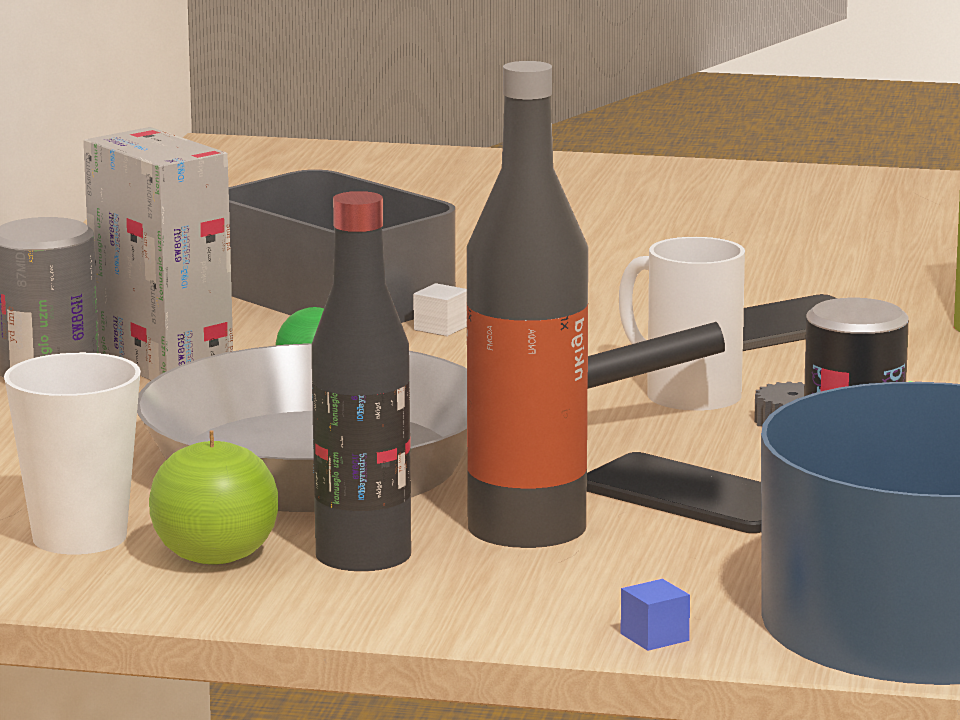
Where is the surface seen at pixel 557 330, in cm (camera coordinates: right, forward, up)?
(4.8, 201.1, 1.8)

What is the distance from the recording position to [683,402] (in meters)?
2.299

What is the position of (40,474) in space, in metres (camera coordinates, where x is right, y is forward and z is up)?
(-0.273, 2.025, -0.071)

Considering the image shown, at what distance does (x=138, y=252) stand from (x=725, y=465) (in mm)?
461

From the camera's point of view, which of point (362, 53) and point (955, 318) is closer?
point (955, 318)

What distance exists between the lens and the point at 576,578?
2.003 metres

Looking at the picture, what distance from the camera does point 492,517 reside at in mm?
2053

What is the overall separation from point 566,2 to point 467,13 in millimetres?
324

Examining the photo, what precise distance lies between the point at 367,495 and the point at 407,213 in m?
0.601

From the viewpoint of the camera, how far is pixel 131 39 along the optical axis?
2.868 metres

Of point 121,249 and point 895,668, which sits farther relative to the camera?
point 121,249

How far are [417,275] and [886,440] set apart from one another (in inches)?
23.00

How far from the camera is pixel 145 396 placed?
2201 mm

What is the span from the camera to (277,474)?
208.8cm

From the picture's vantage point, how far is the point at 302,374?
2.294 m

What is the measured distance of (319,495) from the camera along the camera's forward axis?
2015 mm

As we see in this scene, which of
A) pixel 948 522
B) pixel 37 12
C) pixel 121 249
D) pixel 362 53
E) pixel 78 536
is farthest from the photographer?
pixel 362 53
